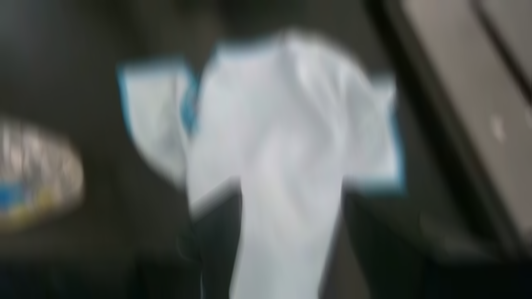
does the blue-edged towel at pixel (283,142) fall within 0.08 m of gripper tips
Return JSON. {"value": false}
